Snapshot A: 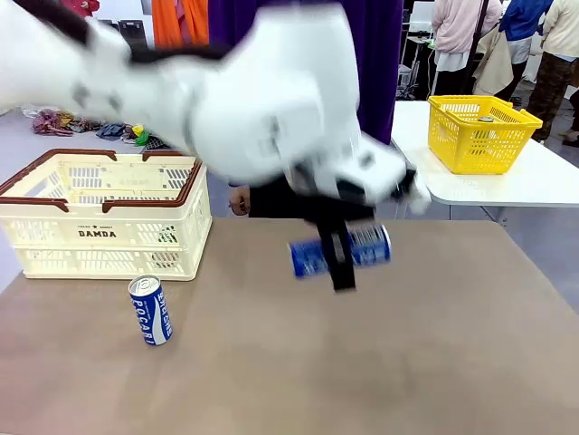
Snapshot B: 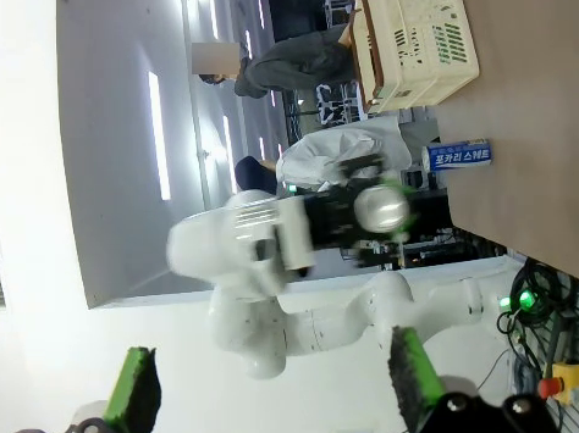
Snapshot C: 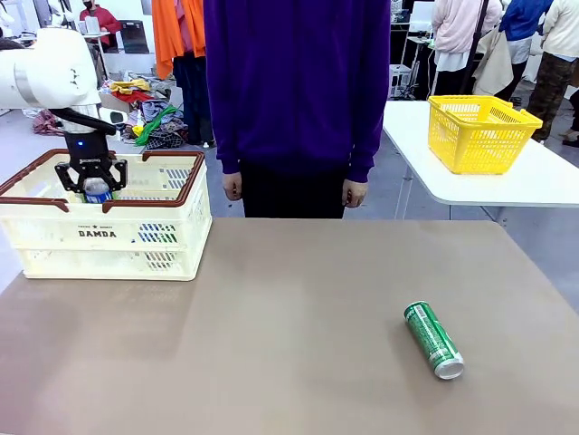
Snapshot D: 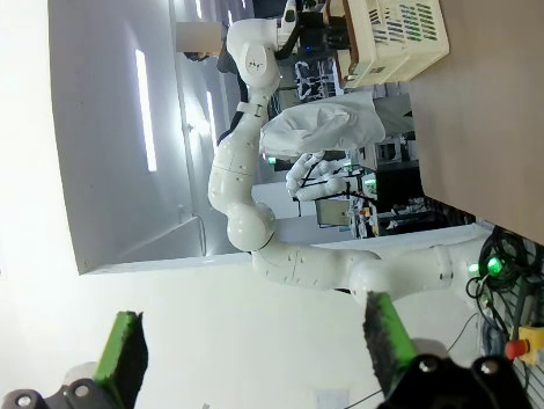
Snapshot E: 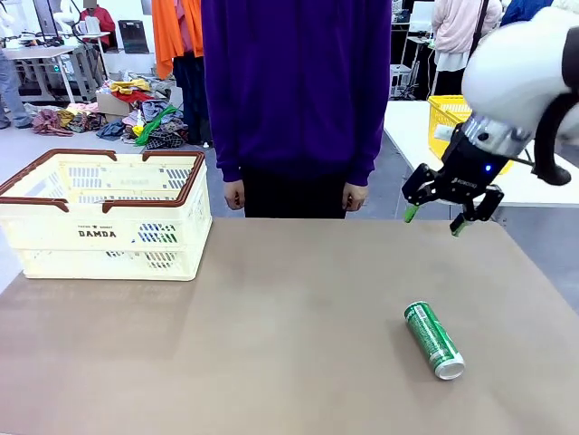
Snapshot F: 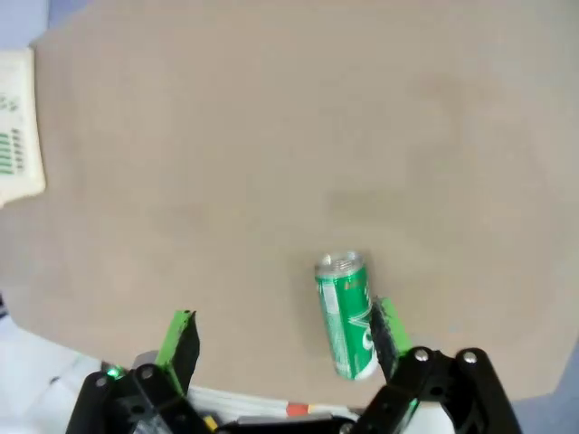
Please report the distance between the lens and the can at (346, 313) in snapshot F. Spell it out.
one foot

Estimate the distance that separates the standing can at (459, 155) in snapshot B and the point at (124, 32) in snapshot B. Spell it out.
nine feet

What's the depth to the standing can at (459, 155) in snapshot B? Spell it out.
three feet

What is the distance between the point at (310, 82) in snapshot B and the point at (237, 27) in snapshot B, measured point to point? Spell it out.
twelve feet

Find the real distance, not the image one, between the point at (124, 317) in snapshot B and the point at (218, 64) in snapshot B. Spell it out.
four feet

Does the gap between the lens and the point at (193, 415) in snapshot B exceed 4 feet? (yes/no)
yes

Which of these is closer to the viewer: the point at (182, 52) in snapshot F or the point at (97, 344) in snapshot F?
the point at (182, 52) in snapshot F

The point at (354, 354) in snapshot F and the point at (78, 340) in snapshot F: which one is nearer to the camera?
the point at (354, 354) in snapshot F

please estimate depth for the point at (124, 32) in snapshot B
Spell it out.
nine feet

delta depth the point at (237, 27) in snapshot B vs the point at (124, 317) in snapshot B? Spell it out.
ten feet

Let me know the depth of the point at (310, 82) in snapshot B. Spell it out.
six feet

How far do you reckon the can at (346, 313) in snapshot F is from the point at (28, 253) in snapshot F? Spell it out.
two feet

